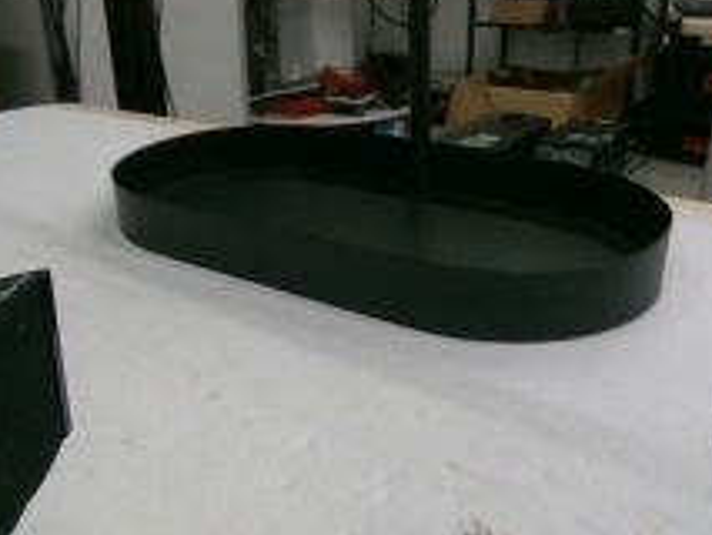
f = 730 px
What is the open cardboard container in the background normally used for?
Storing or shipping items

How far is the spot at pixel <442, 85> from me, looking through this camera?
350.7 centimeters from the camera.

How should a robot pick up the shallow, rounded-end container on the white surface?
Grip its thin upright wall gently but firmly and keep it level while lifting.

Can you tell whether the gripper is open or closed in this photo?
Can't tell for sure

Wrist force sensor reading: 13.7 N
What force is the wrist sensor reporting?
The wrist sensor is reporting a force of 13.7 N.

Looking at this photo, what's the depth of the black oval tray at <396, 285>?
I'd estimate 28.6 centimeters.

